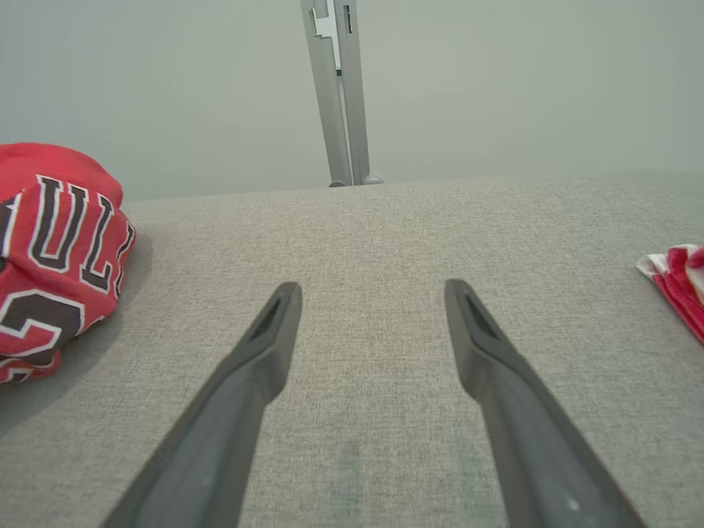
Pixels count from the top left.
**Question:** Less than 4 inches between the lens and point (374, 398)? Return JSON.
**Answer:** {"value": false}

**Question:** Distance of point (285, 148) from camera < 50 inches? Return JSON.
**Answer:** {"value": true}

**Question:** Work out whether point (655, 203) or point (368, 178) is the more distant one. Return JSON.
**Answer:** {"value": "point (368, 178)"}

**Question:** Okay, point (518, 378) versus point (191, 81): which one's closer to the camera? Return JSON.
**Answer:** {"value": "point (518, 378)"}

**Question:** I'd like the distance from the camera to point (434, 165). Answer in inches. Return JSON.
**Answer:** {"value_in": 25.7}

